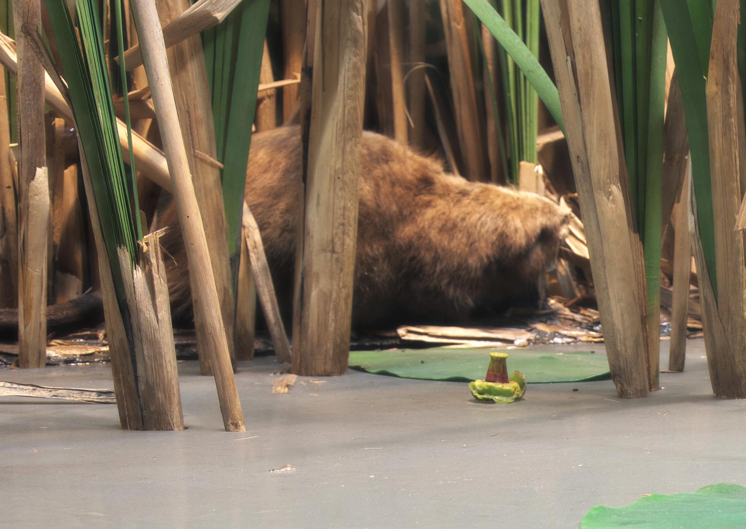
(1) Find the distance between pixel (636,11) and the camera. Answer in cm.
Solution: 69.2 cm.
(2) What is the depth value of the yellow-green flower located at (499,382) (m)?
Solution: 0.684 m.
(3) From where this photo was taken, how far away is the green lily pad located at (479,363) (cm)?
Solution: 83.9 cm.
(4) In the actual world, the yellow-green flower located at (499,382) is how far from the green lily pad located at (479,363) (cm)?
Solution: 15.5 cm.
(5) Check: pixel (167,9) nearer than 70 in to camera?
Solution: Yes.
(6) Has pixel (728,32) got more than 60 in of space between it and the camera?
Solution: No.
